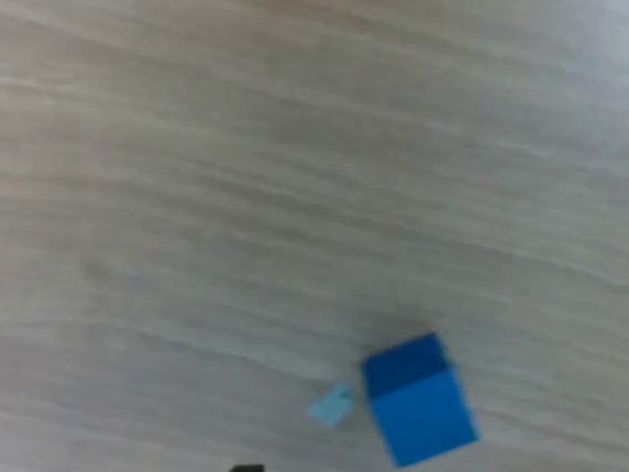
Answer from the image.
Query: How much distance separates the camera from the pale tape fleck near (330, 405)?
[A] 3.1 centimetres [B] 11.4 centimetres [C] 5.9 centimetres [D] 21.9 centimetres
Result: D
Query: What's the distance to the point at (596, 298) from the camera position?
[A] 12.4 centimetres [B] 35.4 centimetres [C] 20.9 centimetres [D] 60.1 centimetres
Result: C
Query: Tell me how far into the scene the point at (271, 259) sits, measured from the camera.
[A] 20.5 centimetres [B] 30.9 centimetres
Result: A
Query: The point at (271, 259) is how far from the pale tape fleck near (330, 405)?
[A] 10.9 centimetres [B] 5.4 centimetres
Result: B
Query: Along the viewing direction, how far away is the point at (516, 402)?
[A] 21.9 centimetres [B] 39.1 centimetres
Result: A
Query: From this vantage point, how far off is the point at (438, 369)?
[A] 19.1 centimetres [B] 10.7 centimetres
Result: A
